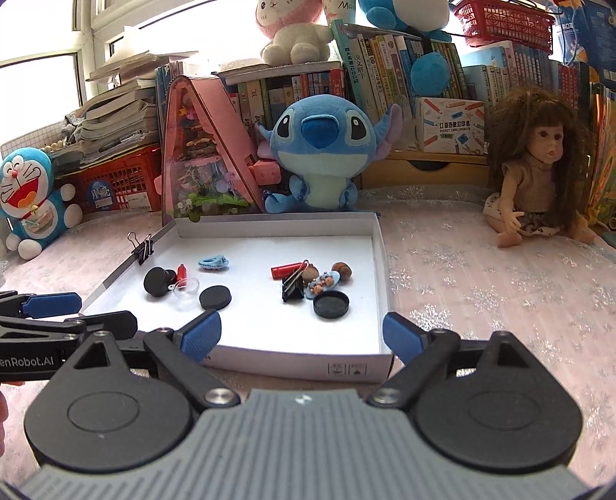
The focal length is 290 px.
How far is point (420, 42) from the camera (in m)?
0.392
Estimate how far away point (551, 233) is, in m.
0.316
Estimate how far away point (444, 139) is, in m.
0.416
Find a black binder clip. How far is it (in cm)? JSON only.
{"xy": [144, 249], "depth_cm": 33.3}
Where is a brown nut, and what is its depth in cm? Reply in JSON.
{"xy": [341, 268], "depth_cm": 28.9}
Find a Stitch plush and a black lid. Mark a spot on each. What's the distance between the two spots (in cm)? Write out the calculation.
Stitch plush: pixel (323, 139), depth ≈ 33.9 cm
Black lid: pixel (330, 304), depth ≈ 25.7 cm
Difference in the image plane ≈ 18.5 cm
Depth difference = 33.9 − 25.7 = 8.2 cm
Distance = √(difference in the image plane² + depth difference²) = √(18.5² + 8.2²) = 20.2 cm
